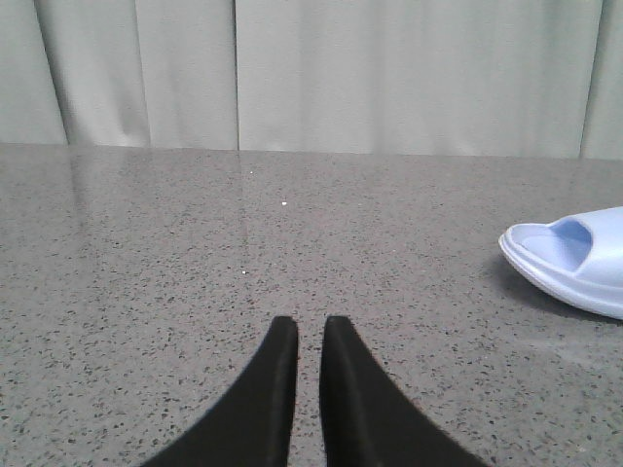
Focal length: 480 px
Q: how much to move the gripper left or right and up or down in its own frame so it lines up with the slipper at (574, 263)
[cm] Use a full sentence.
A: In the gripper's own frame, pointing the fingers straight at the slipper at (574, 263) calls for a shift of 16.1 cm right and 5.8 cm down.
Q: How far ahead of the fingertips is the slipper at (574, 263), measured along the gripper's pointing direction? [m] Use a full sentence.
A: The slipper at (574, 263) lies ahead of the gripper tips, along the gripper axis, by 0.164 m.
